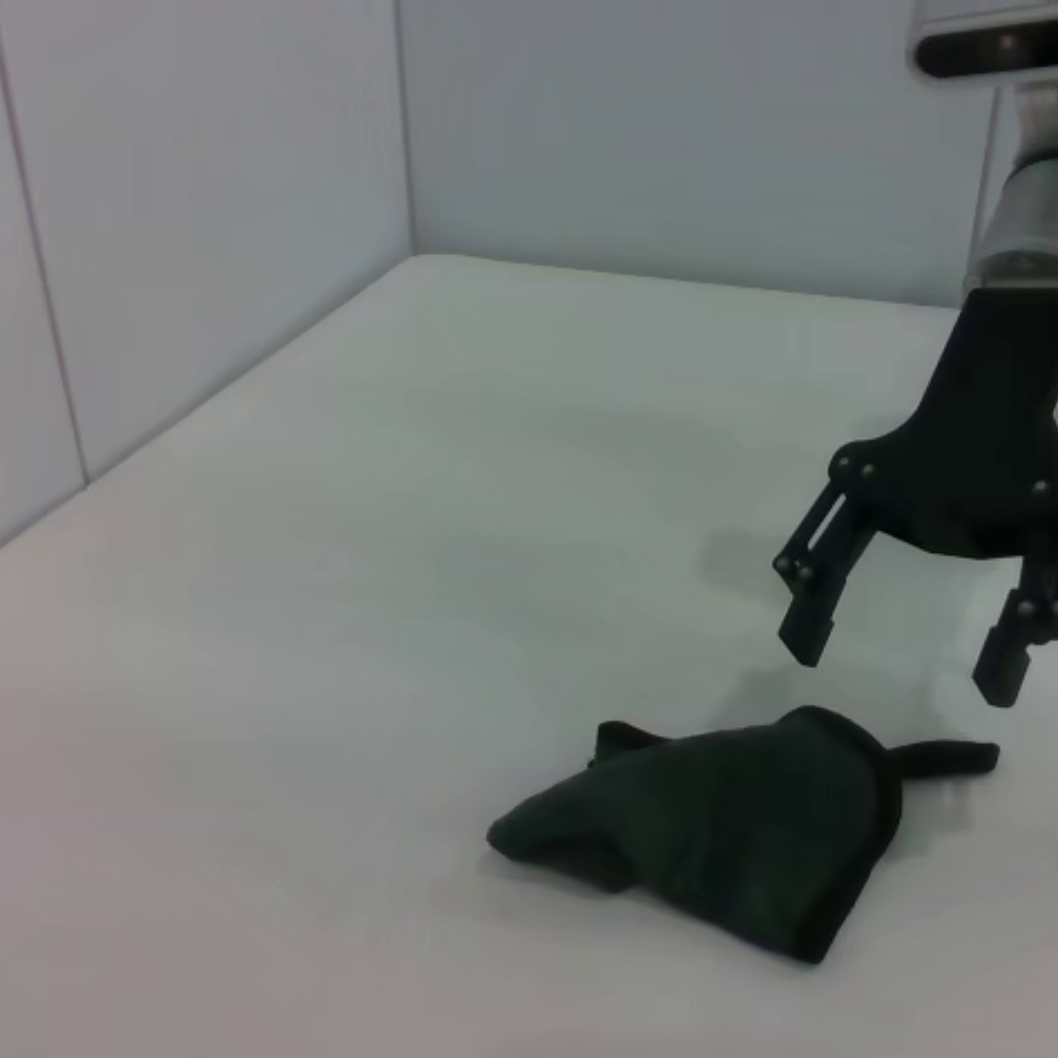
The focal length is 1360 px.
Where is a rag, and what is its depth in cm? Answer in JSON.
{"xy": [719, 826], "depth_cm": 44.0}
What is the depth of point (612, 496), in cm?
67.4
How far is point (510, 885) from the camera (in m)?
0.445
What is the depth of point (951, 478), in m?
0.439
